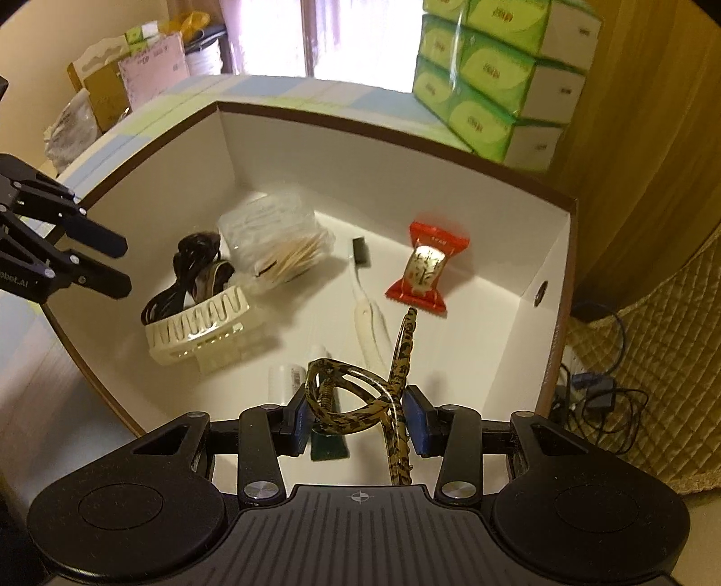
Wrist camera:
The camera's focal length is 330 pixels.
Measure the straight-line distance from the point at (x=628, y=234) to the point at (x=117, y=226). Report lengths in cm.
77.3 centimeters.
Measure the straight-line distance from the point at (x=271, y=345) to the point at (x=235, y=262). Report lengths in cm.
7.8 centimeters.
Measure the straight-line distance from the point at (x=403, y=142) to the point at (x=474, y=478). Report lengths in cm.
22.1 centimeters.
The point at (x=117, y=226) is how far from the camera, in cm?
23.5 centimeters.
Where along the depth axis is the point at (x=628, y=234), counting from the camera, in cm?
48.0 centimeters.
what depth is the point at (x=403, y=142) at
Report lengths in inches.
8.6 inches.
